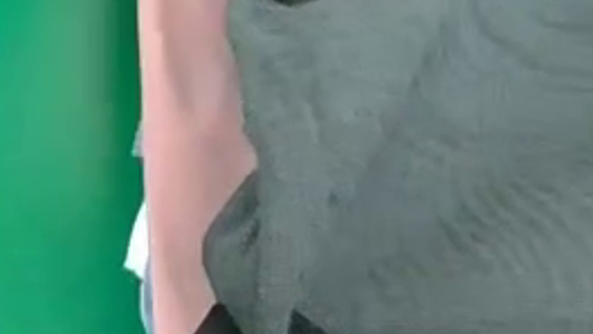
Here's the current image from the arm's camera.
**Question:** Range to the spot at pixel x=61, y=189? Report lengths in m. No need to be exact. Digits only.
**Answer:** 0.35

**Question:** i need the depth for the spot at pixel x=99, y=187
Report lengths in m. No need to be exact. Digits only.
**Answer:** 0.36

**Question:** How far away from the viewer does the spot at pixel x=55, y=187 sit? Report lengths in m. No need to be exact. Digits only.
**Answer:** 0.35

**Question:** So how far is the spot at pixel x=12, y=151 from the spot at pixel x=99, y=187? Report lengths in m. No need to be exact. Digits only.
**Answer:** 0.05

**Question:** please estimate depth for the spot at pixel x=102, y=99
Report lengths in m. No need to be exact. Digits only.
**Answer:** 0.36

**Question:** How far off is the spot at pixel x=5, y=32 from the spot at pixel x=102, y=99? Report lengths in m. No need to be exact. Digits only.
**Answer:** 0.06

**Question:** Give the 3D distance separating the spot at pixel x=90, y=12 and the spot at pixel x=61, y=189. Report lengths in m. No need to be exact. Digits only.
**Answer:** 0.09

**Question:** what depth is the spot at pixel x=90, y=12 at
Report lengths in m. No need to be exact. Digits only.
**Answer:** 0.37

